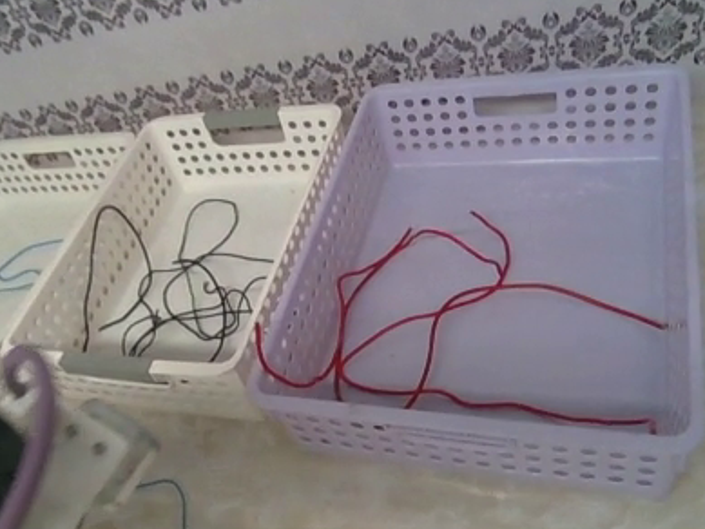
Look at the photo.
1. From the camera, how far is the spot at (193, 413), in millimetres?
Depth: 537 millimetres.
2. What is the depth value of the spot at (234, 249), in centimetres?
Looks like 66.1 centimetres.
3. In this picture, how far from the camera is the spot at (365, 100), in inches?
Around 25.0 inches.
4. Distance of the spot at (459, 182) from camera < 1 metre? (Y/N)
Y
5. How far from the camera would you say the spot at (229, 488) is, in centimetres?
Maybe 48.8 centimetres.
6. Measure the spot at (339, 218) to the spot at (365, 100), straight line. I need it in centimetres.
12.0 centimetres
